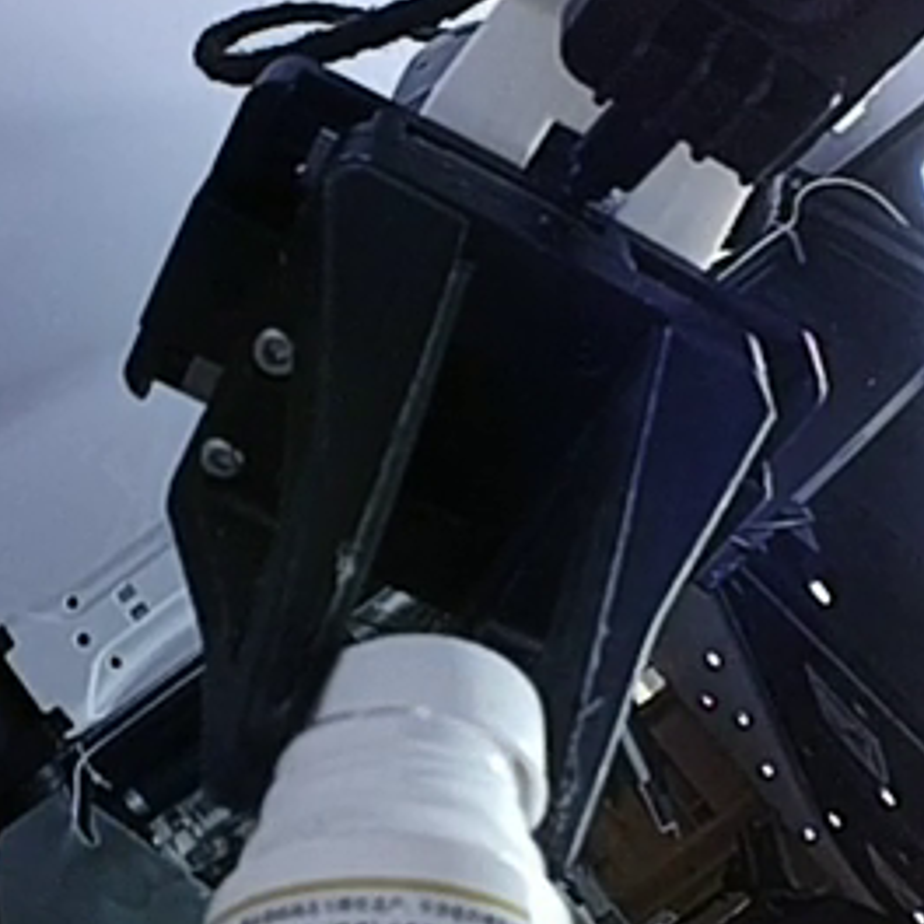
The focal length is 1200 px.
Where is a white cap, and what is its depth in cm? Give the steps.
Location: (456, 680)
Edges: (343, 655), (544, 754)
Size in pixels = √((544 - 343)² + (754 - 655)²) = 224 px
Actual size ≈ 2.2 cm
Distance = focal length · actual size / size in pixels = 1200 · 2.2 / 224 = 11.8 cm
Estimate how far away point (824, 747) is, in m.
5.588
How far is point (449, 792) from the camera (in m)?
0.100
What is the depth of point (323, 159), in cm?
17.6
